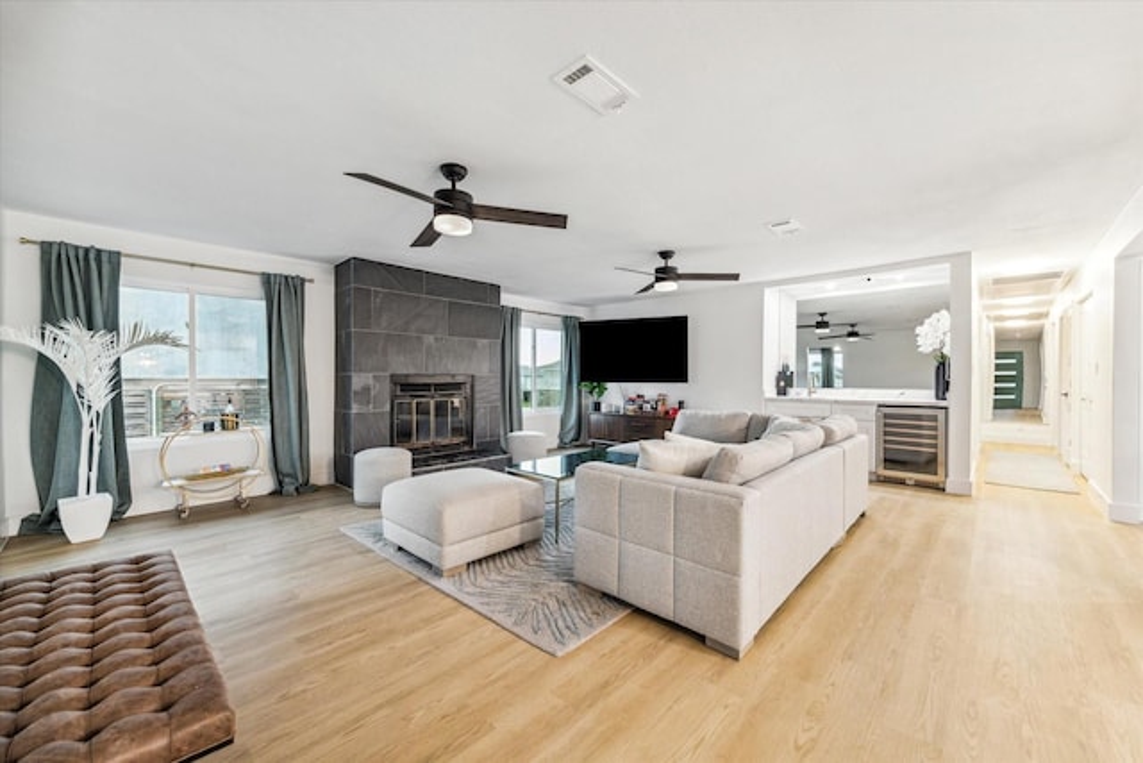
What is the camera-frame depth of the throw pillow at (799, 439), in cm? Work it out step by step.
Edge pixels: (773, 419), (818, 449)
Physical size across the view ≈ 34.5 cm
Size in the image = √((818 - 773)² + (449 - 419)²) = 54 px
Focal length ≈ 470 px
Distance from the camera = focal length × physical size / size in the image = 470 × 34.5 / 54 = 300.3 cm
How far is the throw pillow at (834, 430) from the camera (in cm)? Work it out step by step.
Edge pixels: (823, 432), (856, 422)
Physical size across the view ≈ 26.3 cm
Size in the image = √((856 - 823)² + (432 - 422)²) = 34 px
Distance from the camera = focal length × physical size / size in the image = 470 × 26.3 / 34 = 363.6 cm
